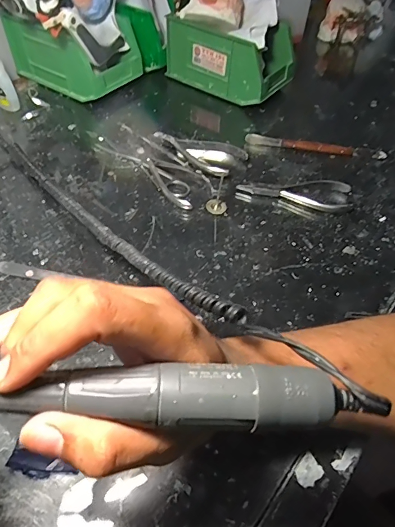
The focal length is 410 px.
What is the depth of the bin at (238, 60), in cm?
59.6
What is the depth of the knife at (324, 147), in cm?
51.3
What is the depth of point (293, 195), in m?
0.448
